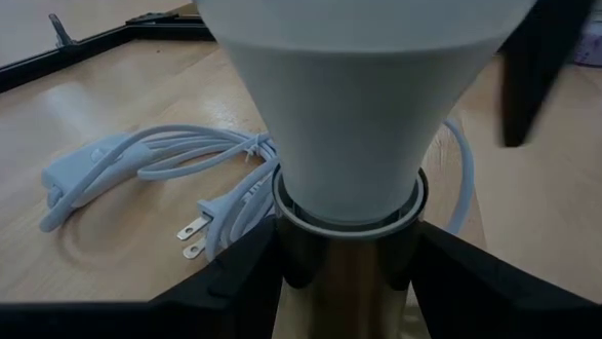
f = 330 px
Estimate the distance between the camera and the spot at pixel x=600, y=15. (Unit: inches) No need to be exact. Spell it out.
fourteen inches
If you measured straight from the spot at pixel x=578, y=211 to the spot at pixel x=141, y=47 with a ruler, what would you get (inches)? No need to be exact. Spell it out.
twenty inches
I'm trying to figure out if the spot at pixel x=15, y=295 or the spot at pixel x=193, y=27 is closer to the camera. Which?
the spot at pixel x=15, y=295
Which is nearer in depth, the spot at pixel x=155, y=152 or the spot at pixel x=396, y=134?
the spot at pixel x=396, y=134
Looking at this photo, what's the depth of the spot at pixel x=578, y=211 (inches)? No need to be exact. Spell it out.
seven inches
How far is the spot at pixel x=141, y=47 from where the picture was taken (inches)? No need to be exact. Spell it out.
nineteen inches
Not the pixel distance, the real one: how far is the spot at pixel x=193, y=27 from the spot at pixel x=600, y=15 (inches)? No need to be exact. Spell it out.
twenty inches
